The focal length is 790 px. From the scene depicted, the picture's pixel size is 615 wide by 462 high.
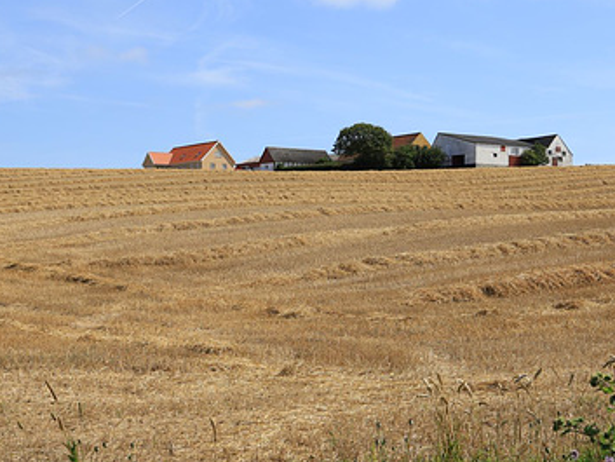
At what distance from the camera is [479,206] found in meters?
40.2

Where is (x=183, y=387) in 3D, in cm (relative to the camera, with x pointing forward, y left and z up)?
(1063, 167, -210)

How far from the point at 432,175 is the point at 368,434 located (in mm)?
50706

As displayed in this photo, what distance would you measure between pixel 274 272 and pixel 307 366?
10963 mm

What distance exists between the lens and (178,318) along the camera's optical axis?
55.3 feet

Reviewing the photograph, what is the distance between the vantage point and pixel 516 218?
34.8 m

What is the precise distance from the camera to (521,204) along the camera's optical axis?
4093 cm

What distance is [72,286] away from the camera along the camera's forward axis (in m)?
21.0

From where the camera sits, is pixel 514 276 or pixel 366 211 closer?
pixel 514 276

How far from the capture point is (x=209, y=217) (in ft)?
116

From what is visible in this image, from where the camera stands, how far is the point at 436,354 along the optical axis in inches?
508

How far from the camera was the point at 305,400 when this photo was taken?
9731 millimetres

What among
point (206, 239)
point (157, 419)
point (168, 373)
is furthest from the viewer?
point (206, 239)

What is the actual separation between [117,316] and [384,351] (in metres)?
6.67

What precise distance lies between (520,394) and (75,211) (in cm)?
2963

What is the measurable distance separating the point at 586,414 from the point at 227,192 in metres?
37.3

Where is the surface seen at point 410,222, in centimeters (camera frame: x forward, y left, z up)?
(3421, -432, 39)

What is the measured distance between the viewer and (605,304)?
1816cm

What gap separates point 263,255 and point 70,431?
18093mm

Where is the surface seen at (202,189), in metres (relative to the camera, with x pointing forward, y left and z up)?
(46.02, 6.15, 2.45)

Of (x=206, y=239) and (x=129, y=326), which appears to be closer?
(x=129, y=326)

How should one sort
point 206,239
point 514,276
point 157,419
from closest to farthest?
point 157,419 < point 514,276 < point 206,239

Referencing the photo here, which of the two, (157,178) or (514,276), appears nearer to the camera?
(514,276)
